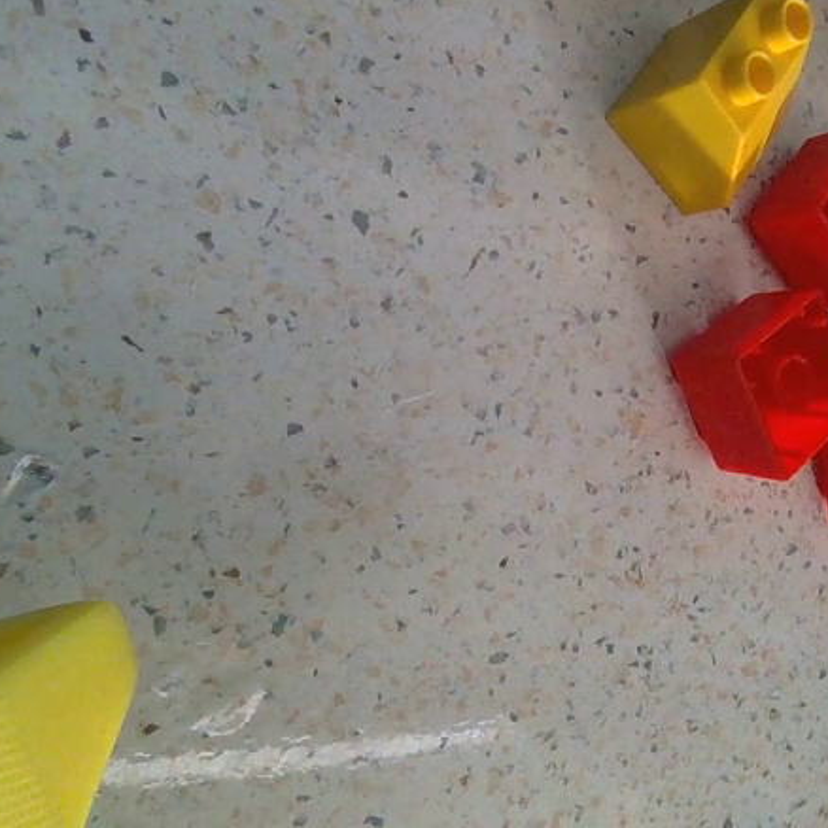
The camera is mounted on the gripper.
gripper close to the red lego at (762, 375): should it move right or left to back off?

left

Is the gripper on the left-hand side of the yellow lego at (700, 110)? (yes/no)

Yes.

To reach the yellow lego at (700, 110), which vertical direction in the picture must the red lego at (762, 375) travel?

up

